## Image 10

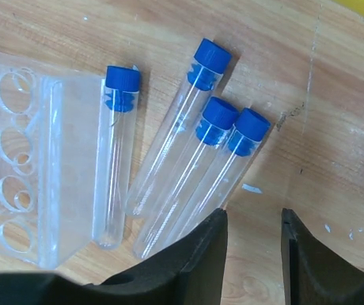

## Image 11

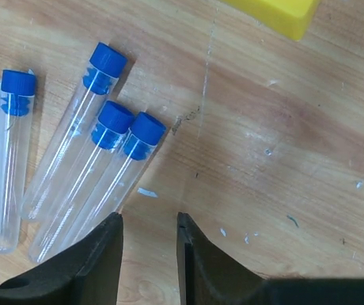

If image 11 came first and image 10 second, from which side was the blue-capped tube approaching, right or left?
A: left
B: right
A: left
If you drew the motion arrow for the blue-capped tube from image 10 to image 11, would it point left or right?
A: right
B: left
B: left
